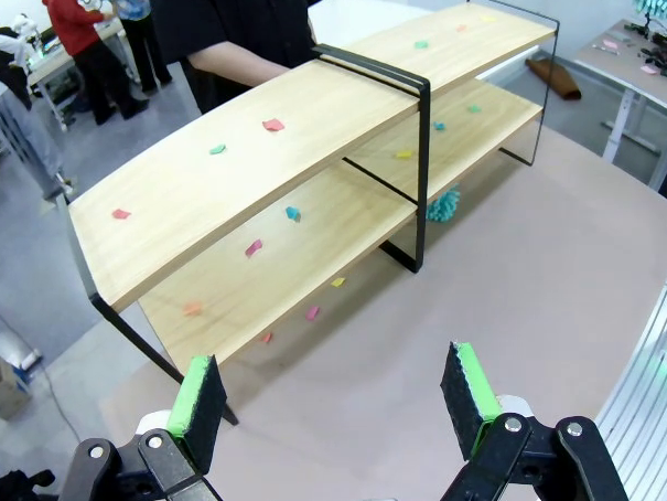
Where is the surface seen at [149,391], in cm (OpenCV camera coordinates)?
(-31.6, 24.0, 60.8)

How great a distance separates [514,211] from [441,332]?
0.318m

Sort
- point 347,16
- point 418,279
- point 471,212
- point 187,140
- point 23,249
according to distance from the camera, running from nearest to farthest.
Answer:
point 187,140 → point 418,279 → point 471,212 → point 347,16 → point 23,249

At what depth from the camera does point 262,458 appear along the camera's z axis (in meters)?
0.525

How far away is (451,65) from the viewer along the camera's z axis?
48.9 cm

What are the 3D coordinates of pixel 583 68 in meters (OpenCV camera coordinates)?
(2.067, -1.513, 2.615)

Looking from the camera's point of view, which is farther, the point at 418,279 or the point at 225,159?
the point at 418,279

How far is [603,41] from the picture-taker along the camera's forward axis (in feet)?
4.841

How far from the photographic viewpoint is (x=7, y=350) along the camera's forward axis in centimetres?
167.3

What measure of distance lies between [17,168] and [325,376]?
4.009 m

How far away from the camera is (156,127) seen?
2795 millimetres

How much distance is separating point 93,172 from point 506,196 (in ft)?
9.335

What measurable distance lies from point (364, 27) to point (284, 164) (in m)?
1.362

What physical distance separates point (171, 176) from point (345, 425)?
0.412 meters

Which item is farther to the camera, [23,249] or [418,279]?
[23,249]

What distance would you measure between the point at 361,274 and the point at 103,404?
53.0cm

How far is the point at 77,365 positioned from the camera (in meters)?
1.594

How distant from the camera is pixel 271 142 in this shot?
1.356ft

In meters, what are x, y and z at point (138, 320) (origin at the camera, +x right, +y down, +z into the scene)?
(-0.896, 0.318, 1.670)

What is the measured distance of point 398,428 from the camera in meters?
0.531

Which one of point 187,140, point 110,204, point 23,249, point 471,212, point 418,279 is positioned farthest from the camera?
point 23,249

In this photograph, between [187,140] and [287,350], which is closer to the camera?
[187,140]

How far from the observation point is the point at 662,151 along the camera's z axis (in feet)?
6.562
